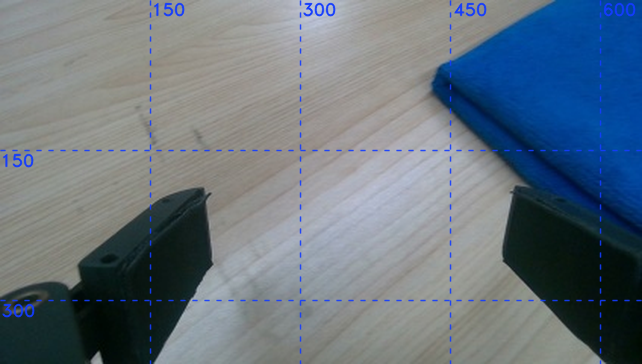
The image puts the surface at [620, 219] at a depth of 13.6 cm.
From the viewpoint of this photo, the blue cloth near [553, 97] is 16.2 cm away.
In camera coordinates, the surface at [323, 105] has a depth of 18.2 cm.
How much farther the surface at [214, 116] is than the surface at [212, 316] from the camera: 4.5 cm.
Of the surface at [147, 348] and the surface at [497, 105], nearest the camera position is the surface at [147, 348].
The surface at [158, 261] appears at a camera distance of 6.8 cm.
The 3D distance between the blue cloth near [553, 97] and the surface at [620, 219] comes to 6.4 cm.
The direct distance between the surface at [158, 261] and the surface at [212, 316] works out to 7.6 cm.
